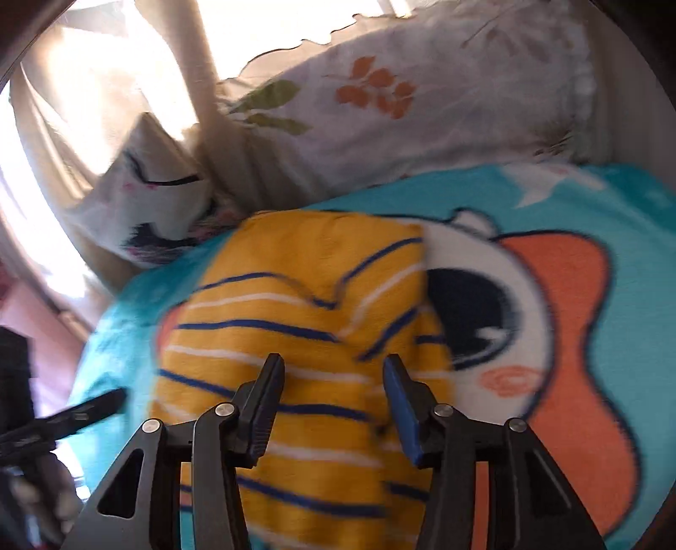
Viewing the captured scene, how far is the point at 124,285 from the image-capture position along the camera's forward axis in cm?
54.1

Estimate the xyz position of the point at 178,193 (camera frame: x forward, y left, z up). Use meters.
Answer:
(0.325, 0.235, 0.148)

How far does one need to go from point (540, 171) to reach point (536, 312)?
0.611 feet

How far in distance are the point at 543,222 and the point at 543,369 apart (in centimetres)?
14.7

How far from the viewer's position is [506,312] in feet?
0.485

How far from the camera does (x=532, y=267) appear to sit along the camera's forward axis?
0.158m

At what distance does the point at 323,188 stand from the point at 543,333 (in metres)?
0.326

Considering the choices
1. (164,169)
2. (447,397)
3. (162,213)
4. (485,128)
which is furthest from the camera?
(162,213)

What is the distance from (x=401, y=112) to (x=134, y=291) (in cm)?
61.2

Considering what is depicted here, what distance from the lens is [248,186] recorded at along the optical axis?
16.06 inches

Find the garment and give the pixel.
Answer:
(304,296)

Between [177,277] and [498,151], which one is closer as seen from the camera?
[498,151]

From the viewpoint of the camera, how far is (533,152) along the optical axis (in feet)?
0.748

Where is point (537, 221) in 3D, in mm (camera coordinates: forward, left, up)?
(181, -192, 65)

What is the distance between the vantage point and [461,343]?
0.149 metres

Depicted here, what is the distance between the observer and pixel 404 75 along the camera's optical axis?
0.193 meters

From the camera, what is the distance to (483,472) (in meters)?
0.088

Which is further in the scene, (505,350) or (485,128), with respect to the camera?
(485,128)
